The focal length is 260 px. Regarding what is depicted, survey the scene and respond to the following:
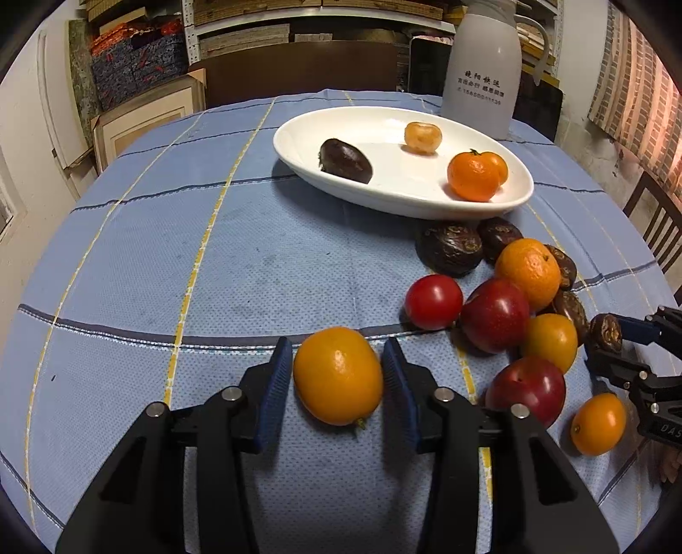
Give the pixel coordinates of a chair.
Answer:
[657, 225]

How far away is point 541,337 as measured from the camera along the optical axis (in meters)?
0.099

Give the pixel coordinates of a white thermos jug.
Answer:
(484, 64)

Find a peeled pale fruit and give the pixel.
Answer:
(421, 137)

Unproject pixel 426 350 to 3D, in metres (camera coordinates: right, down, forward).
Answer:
(0.047, 0.037, 0.128)

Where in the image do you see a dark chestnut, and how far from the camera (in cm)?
[345,160], 16.5 cm

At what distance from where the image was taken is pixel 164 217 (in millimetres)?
201

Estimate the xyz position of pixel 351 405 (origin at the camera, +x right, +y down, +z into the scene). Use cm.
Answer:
(0.5, 4.6, 9.0)

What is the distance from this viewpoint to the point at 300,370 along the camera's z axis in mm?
99

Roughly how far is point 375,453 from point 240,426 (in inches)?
2.57

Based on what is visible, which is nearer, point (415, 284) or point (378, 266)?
point (415, 284)

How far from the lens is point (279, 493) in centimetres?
8.4

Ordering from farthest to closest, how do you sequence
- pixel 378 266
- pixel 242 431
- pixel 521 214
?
pixel 521 214 → pixel 378 266 → pixel 242 431

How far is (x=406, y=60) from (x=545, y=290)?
47.47 inches

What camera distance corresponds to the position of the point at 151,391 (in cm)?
10.8

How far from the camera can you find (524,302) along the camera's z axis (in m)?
0.106

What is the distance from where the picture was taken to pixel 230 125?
35.9 centimetres

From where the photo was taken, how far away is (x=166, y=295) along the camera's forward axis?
148mm

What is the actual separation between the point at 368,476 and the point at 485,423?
0.189 ft

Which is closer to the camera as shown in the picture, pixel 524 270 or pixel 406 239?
pixel 524 270

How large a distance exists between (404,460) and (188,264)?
178 mm

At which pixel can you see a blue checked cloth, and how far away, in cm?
(170,255), 17.1 cm

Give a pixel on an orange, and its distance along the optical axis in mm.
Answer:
[475,176], 172 mm
